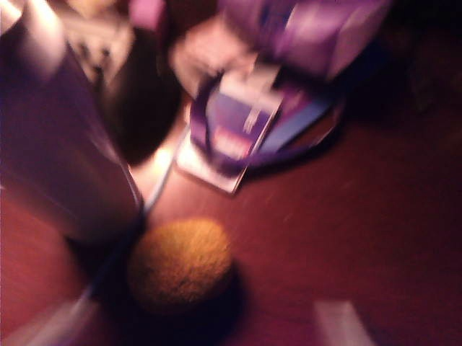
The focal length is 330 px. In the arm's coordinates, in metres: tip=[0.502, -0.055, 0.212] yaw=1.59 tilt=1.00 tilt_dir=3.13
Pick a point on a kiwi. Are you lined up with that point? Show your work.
Kiwi: pixel (181, 263)
Where the gripper would land if it went straight down: (210, 331)
Error right in the picture ≈ -0.019 m
Error up in the picture ≈ 0.035 m
Picture right, in the arm's axes = (cos(yaw), sin(yaw)) = (cos(1.59), sin(1.59)) = (-0.019, 1.000)
Picture up, in the arm's axes = (-sin(yaw), cos(yaw)) = (-1.000, -0.019)
Move = error right × picture right + error up × picture up = -0.019 × (-0.019, 1.000) + 0.035 × (-1.000, -0.019) = (-0.035, -0.020) m
Goal = tip + move = (0.502, -0.055) + (-0.035, -0.020) = (0.467, -0.075) m
Distance to move = √((-0.035)² + (-0.020)²) = 0.040 m
Lined up (within 0.02 m)? 0.040 ≥ 0.02, so no
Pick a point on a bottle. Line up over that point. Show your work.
Bottle: pixel (50, 130)
Where the gripper would land if it went straight down: (210, 331)
Error right in the picture ≈ -0.067 m
Error up in the picture ≈ 0.065 m
Picture right, in the arm's axes = (cos(yaw), sin(yaw)) = (cos(1.59), sin(1.59)) = (-0.019, 1.000)
Picture up, in the arm's axes = (-sin(yaw), cos(yaw)) = (-1.000, -0.019)
Move = error right × picture right + error up × picture up = -0.067 × (-0.019, 1.000) + 0.065 × (-1.000, -0.019) = (-0.064, -0.068) m
Goal = tip + move = (0.502, -0.055) + (-0.064, -0.068) = (0.438, -0.123) m
Distance to move = √((-0.064)² + (-0.068)²) = 0.093 m
Lined up to begin with (within 0.02 m)? 0.093 ≥ 0.02, so no
